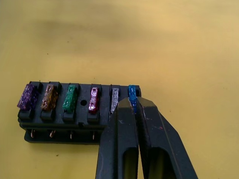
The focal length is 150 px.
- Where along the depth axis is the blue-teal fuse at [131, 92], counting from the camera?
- It's about 0.114 metres away.
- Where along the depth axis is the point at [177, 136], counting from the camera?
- It's about 0.065 metres away.
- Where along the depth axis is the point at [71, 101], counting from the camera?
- It's about 0.111 metres away.
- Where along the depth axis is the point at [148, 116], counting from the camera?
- It's about 0.072 metres away.
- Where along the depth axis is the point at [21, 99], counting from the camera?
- It's about 0.109 metres away.
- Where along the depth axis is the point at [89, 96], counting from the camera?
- It's about 0.121 metres away.
